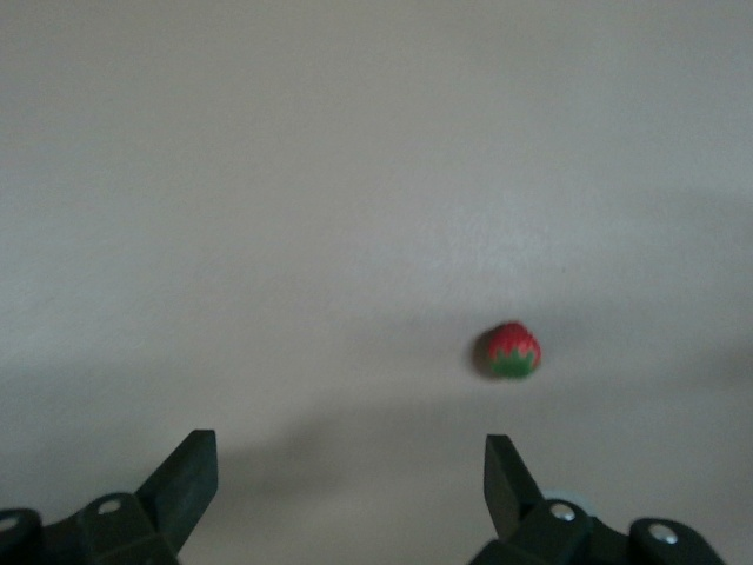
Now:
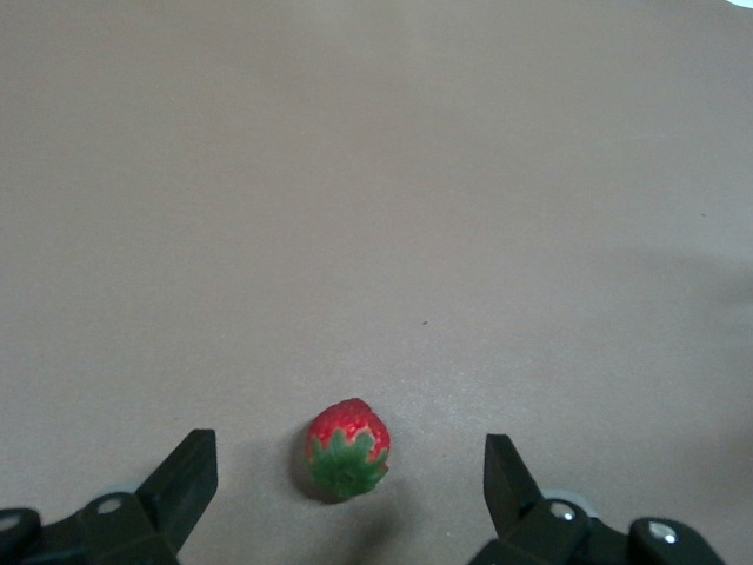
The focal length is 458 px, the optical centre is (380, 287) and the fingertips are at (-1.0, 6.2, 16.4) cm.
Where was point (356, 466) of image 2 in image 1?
[523, 369]
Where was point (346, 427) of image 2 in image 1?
[520, 346]
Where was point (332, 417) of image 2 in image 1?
[510, 337]
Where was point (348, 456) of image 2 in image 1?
[521, 363]
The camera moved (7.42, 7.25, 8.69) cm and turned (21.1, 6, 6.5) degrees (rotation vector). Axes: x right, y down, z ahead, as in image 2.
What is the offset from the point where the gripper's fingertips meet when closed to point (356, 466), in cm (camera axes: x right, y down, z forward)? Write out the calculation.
Same point in image 1: (523, 369)
Lens distortion: small
With the camera's turn undone = (523, 369) rotated by (-21.1, -6, -6.5) degrees = (507, 542)
Parallax in x = 507 - 356 = 151 px
Pixels from centre = 507 - 380 = 127 px
Depth = (focal length * move right - pixels from centre * move ahead) / parallax = (458 * 7.42 - 127 * 8.69) / 151 = (3398.36 - 1103.63) / 151 = 2294.73 / 151 = 15.2 cm
Right of the camera = (x - centre x) * depth / focal length = (356 - 380) * 15.2 / 458 = -0.8 cm
Down from the camera = (y - centre y) * depth / focal length = (466 - 287) * 15.2 / 458 = 5.9 cm
Offset = (right, down, depth) - fingertips = (-0.8, 5.9, 15.2) - (-1.0, 6.2, 16.4) = (0.2, -0.3, -1.2) cm
Between the fingers? yes
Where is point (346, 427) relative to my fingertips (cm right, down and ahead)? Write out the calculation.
Same point in image 1: (520, 346)
Lens distortion: small
With the camera's turn undone = (520, 346) rotated by (-21.1, -6, -6.5) degrees = (498, 514)
Parallax in x = 498 - 346 = 152 px
Pixels from centre = 498 - 380 = 118 px
Depth = (focal length * move right - pixels from centre * move ahead) / parallax = (458 * 7.42 - 118 * 8.69) / 152 = (3398.36 - 1025.42) / 152 = 2372.94 / 152 = 15.6 cm
Right of the camera = (x - centre x) * depth / focal length = (346 - 380) * 15.6 / 458 = -1.2 cm
Down from the camera = (y - centre y) * depth / focal length = (427 - 287) * 15.6 / 458 = 4.8 cm
Offset = (right, down, depth) - fingertips = (-1.2, 4.8, 15.6) - (-1.0, 6.2, 16.4) = (-0.2, -1.4, -0.8) cm
Between the fingers? maybe
